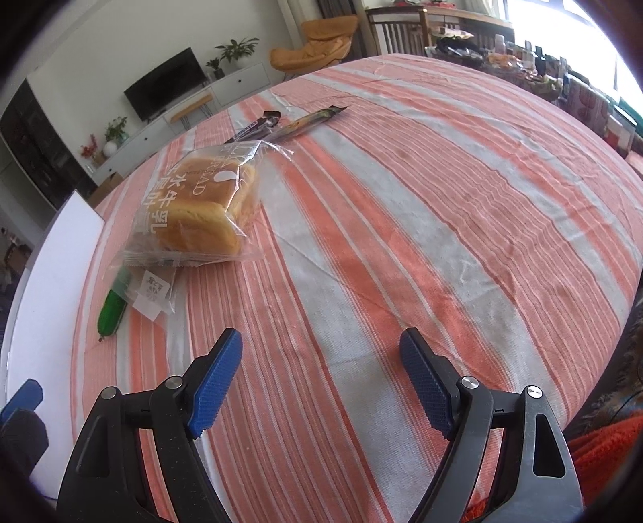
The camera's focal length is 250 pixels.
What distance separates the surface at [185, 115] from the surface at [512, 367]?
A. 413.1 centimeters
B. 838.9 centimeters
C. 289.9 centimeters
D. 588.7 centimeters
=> C
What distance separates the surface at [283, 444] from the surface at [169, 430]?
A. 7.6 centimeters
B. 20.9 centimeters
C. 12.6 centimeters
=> A
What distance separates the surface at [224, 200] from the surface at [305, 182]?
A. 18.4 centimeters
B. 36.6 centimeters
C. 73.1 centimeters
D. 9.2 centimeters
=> D
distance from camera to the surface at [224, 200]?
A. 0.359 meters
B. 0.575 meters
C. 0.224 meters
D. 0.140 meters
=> D
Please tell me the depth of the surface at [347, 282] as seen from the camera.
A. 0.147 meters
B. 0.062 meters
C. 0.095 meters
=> A
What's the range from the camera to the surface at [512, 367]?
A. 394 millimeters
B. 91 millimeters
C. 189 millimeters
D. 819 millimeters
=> B
